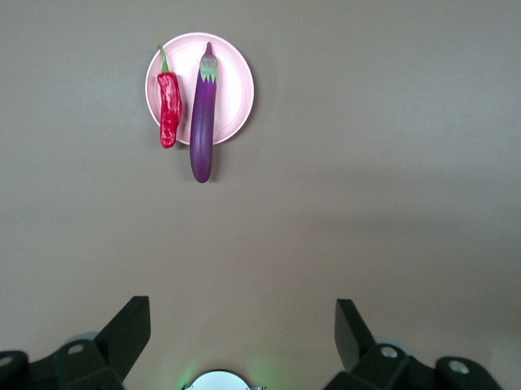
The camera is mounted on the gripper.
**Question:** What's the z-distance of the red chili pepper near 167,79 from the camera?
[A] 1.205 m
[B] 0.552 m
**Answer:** B

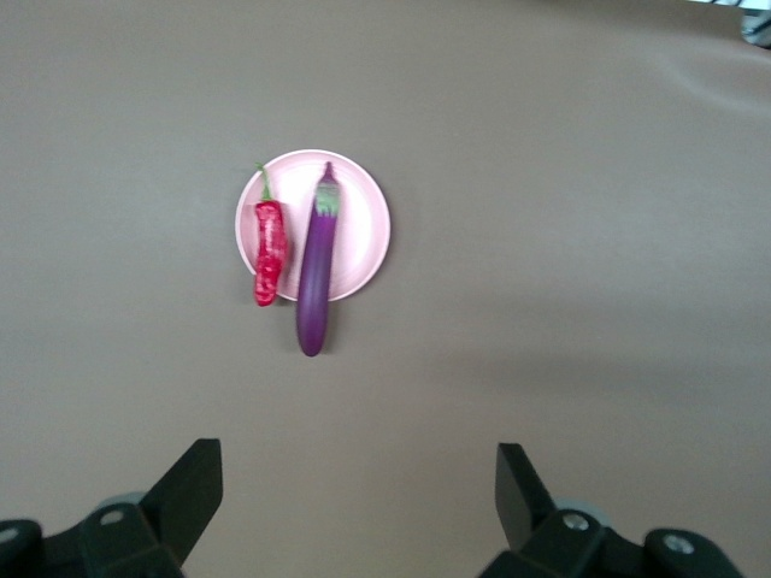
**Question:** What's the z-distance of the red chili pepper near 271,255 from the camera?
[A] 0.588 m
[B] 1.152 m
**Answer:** A

